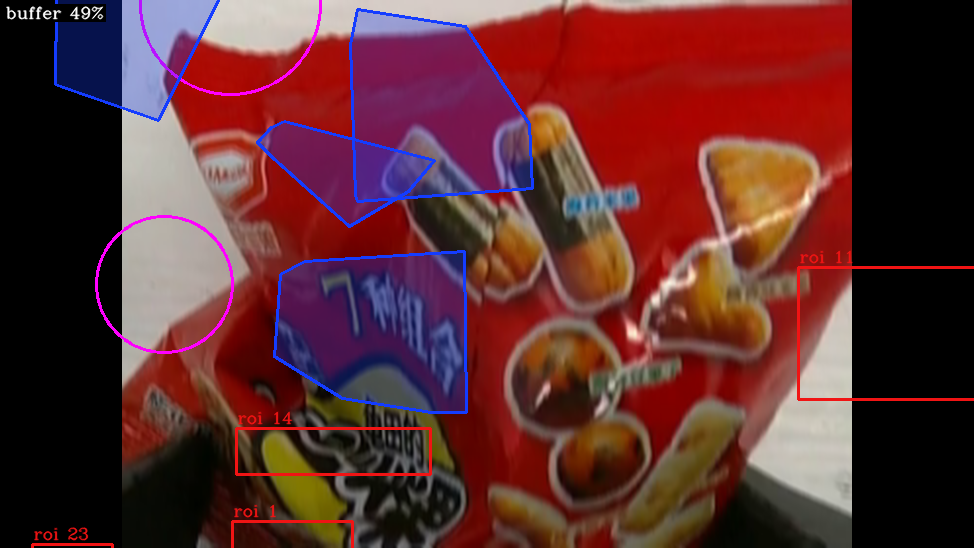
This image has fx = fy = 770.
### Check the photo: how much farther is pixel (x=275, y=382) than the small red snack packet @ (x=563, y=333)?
About 3.0 centimetres further away.

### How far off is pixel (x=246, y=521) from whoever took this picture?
Roughly 12.9 centimetres from the viewpoint.

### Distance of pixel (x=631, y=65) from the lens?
Roughly 8.4 centimetres from the viewpoint.

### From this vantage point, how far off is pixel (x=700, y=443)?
About 8.0 centimetres from the camera.

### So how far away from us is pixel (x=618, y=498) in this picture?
8.1 centimetres.

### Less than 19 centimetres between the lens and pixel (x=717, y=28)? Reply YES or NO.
YES.

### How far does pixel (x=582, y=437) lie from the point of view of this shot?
The depth is 7.8 centimetres.

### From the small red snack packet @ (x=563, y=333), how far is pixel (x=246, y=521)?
That's roughly 8.1 centimetres.

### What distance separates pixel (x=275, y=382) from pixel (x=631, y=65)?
Close to 6.3 centimetres.

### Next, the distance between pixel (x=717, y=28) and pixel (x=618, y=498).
Approximately 5.2 centimetres.

